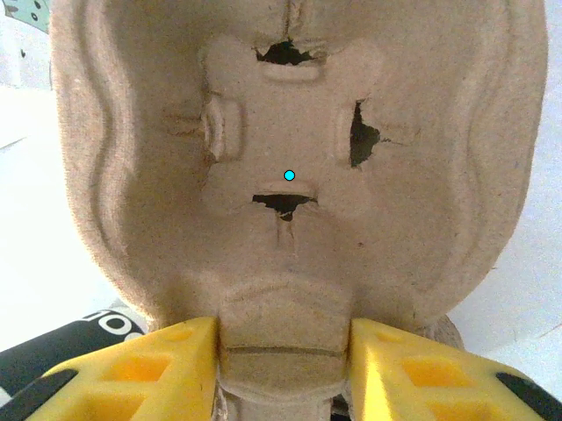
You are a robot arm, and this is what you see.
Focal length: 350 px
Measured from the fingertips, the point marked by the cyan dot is 4.7 cm away.
